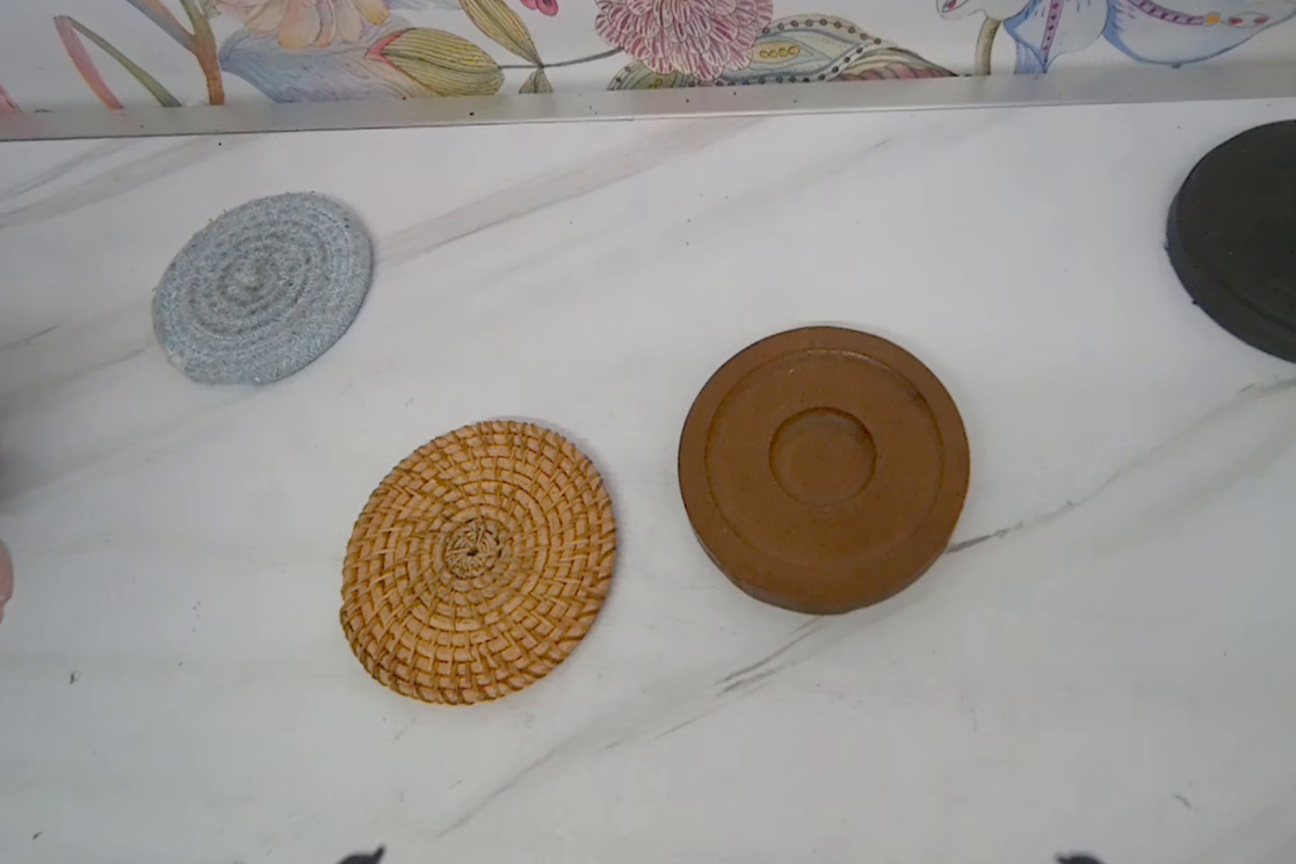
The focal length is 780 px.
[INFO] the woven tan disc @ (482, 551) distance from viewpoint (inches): 11.7
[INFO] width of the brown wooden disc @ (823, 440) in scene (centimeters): 10.7
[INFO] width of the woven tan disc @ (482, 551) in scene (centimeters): 10.7
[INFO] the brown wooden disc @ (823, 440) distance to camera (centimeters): 30.3
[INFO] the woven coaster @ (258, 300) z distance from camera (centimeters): 37.2
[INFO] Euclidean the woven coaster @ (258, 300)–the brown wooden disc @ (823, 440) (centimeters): 27.7
